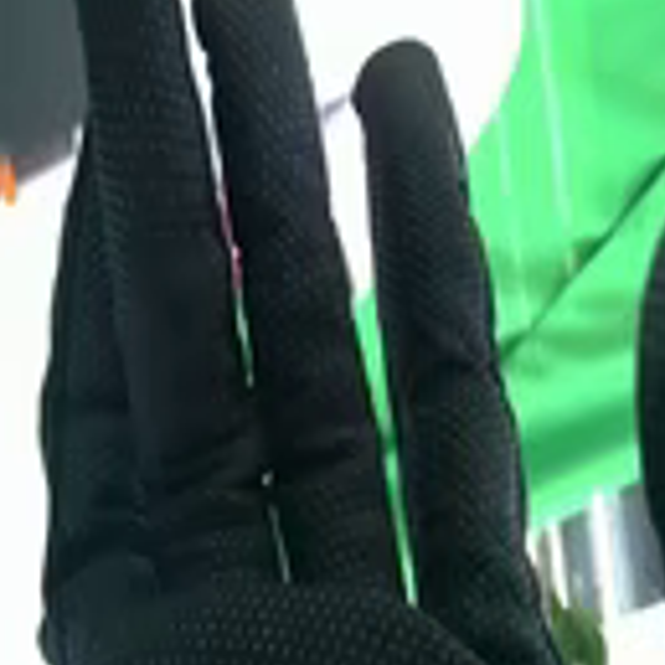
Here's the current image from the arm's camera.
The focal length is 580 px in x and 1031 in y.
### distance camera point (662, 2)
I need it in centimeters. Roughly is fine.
135

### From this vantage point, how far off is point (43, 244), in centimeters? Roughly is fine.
29

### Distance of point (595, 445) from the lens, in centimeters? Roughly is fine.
161

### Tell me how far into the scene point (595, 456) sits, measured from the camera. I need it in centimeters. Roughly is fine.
161

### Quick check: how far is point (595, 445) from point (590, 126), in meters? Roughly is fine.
0.49

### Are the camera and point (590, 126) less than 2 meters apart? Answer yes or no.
Yes

